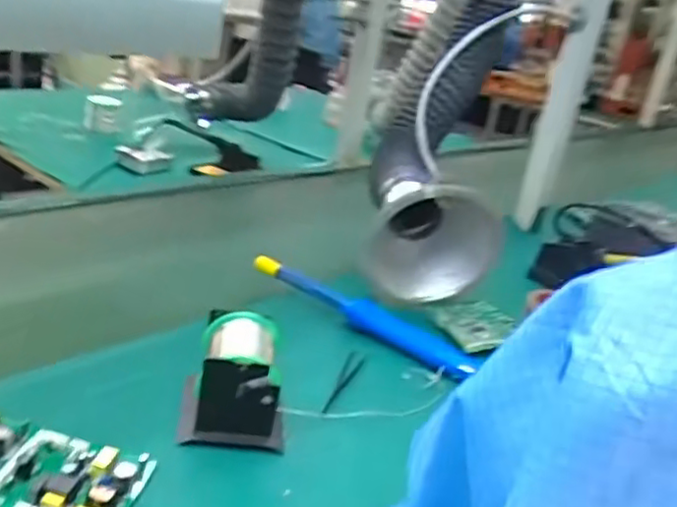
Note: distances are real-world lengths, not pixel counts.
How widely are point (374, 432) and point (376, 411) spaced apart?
0.080 ft

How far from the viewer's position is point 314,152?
1740mm

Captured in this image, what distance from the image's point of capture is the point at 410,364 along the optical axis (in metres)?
0.726

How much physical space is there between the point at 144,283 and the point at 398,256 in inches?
13.94

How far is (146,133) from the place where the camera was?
5.137 ft

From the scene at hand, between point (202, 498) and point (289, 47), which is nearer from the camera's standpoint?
point (202, 498)

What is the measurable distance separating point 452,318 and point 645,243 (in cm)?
48.3

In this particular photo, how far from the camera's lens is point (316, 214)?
133.0 cm

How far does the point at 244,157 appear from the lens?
147.0 cm

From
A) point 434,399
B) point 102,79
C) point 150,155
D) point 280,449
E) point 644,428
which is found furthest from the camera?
point 102,79

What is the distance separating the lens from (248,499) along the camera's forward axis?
0.520 metres

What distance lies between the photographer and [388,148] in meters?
0.962

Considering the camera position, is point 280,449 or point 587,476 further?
point 280,449

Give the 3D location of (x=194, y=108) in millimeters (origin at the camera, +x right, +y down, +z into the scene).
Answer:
(-328, -330, 1497)

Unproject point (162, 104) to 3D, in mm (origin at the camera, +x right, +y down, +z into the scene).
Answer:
(-396, -336, 1483)

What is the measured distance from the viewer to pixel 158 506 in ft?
1.589

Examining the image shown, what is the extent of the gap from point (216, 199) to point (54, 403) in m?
0.693

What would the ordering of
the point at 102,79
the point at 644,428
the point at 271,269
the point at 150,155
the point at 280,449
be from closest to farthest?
1. the point at 644,428
2. the point at 280,449
3. the point at 271,269
4. the point at 150,155
5. the point at 102,79

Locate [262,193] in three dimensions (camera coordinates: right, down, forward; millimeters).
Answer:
(-152, -121, 1319)

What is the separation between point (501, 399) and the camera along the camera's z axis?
0.823ft

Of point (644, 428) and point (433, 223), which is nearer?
point (644, 428)

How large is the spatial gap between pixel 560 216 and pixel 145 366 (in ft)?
2.956

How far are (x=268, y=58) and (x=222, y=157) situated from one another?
0.764 ft
